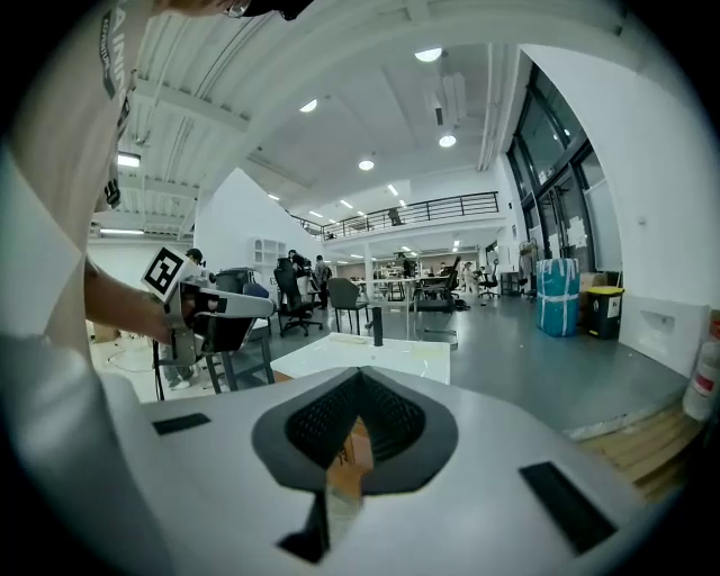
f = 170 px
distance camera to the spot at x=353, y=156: 18.4 feet
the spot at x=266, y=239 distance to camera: 12.1 feet
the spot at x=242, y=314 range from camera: 0.6 feet
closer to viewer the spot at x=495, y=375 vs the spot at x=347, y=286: the spot at x=495, y=375
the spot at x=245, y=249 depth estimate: 10.7 feet
